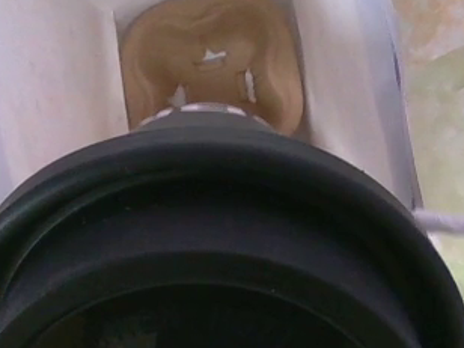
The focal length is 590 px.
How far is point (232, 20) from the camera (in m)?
0.366
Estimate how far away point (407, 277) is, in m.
0.089
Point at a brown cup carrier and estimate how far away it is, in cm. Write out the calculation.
Location: (213, 45)
Edges: (121, 59), (296, 59)
Apparent span = 296 - 121 = 175 px
Physical span ≈ 10.7 cm
Distance from the camera = focal length · physical span / apparent span = 590 · 10.7 / 175 = 36.1 cm
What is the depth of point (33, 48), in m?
0.238
